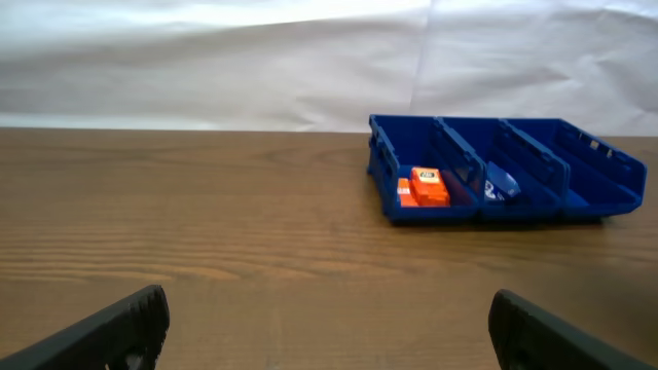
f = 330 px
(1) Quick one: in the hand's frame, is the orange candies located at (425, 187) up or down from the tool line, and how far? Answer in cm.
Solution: Move the gripper 11.0 centimeters down.
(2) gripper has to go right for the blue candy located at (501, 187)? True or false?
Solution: True
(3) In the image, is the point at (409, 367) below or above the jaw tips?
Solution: In the image, the point at (409, 367) is below the jaw tips.
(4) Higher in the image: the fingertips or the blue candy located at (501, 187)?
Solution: The blue candy located at (501, 187) is higher in the image.
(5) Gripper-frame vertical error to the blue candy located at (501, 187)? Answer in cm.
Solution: You'd move 11.4 centimeters down.
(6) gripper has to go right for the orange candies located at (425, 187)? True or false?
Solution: True
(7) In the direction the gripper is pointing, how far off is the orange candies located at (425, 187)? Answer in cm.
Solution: Around 30.1 centimeters to go.
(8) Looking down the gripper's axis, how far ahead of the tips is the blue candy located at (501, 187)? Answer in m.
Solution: 0.315 meters from the fingertips.
